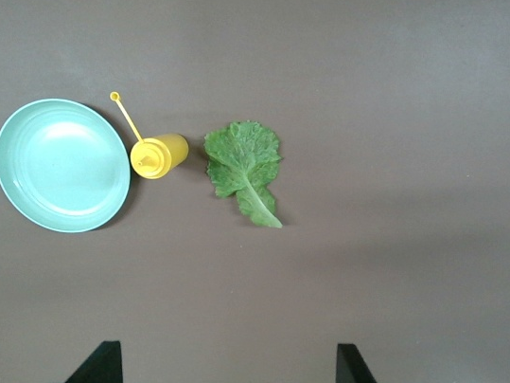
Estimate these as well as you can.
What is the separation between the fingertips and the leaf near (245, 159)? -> 412 mm.
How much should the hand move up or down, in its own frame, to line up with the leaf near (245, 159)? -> 102 mm up.
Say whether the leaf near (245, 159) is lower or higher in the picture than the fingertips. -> Higher.
